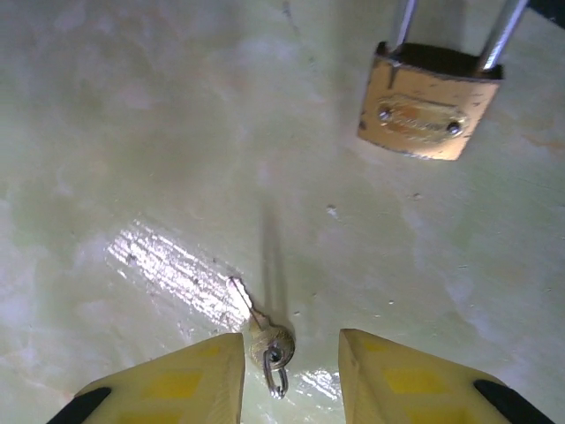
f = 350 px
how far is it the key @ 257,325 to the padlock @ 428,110 8 centimeters
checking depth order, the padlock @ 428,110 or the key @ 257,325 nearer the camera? The padlock
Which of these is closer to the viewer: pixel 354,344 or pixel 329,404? Pixel 354,344
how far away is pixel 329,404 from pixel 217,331 4 centimeters
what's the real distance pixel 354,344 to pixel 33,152 13 centimeters
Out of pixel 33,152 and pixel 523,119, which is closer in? Pixel 523,119
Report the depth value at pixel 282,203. 11 centimeters
